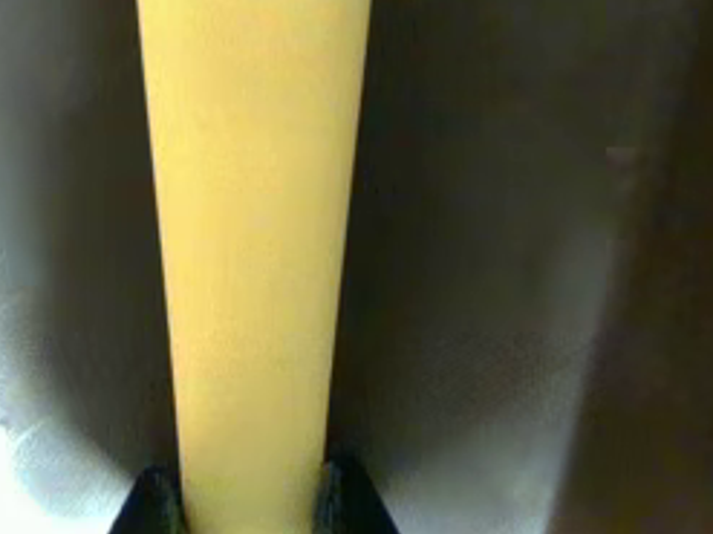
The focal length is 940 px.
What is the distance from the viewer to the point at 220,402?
90 mm

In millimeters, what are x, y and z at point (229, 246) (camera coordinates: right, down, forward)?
(-12, -2, 85)

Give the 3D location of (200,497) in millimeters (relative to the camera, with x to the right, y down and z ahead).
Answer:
(-16, 23, 93)

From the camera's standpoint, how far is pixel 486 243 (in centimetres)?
9.3

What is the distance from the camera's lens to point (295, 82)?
8.1cm

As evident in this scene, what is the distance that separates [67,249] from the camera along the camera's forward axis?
9.0 cm

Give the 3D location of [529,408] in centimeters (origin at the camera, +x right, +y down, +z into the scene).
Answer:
(1.7, 1.4, 9.9)

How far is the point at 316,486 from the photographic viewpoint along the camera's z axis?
0.094 m

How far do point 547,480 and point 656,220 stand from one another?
2.9 centimetres

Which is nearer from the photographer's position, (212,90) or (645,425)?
(212,90)

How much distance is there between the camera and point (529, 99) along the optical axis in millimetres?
89

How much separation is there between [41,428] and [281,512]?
26mm

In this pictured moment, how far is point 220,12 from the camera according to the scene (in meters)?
0.077

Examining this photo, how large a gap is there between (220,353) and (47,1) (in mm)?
37

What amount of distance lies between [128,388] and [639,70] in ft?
0.191

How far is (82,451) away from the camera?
0.319 ft

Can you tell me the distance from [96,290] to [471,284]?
37mm

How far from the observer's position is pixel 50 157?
87mm

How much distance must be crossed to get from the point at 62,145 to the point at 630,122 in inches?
2.11

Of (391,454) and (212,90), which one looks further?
(391,454)
